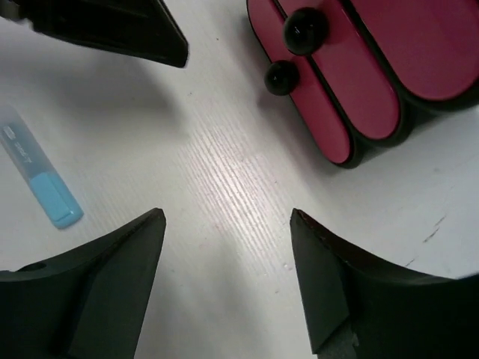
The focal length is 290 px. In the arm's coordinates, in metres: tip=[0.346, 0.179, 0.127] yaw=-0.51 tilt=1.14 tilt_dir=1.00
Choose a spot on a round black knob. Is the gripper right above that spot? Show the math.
Round black knob: pixel (307, 28)
Going straight down, the gripper lands at: (214, 233)
Gap right in the picture ≈ 0.052 m
Gap up in the picture ≈ 0.129 m
Picture right, in the arm's axes = (cos(yaw), sin(yaw)) = (cos(-0.51), sin(-0.51)) = (0.873, -0.488)
Picture up, in the arm's axes = (-sin(yaw), cos(yaw)) = (0.488, 0.873)
Move = gap right × picture right + gap up × picture up = 0.052 × (0.873, -0.488) + 0.129 × (0.488, 0.873) = (0.108, 0.087) m
Goal = tip + move = (0.346, 0.179) + (0.108, 0.087) = (0.454, 0.266) m
Distance to move = √(0.108² + 0.087²) = 0.139 m
Lined up (within 0.02 m)? 0.139 ≥ 0.02, so no
